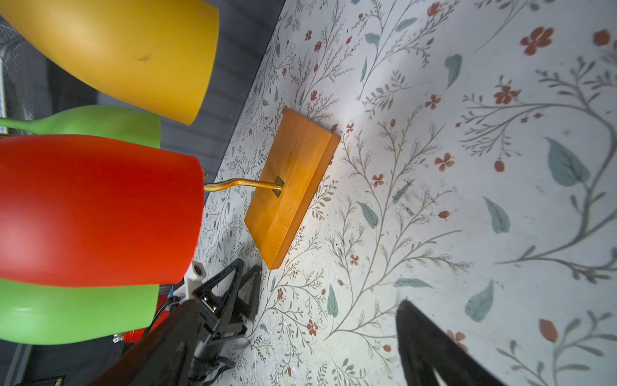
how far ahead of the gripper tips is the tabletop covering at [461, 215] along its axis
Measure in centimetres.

8.3 centimetres

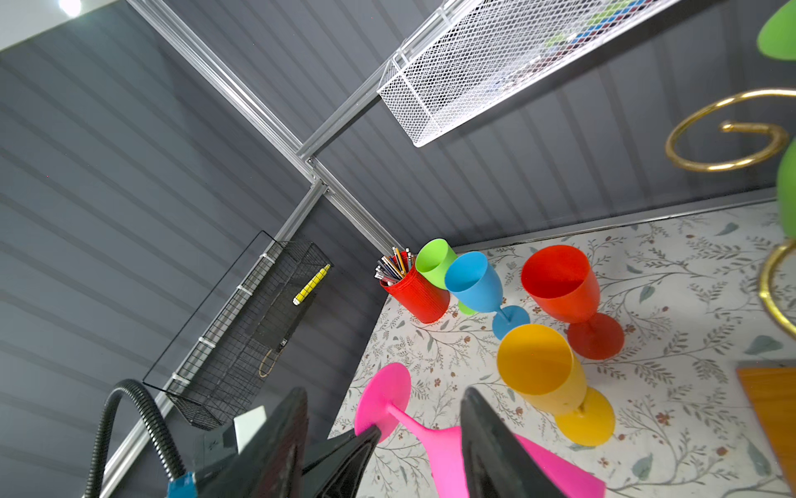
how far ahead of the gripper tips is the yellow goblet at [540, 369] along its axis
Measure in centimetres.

20.1 centimetres

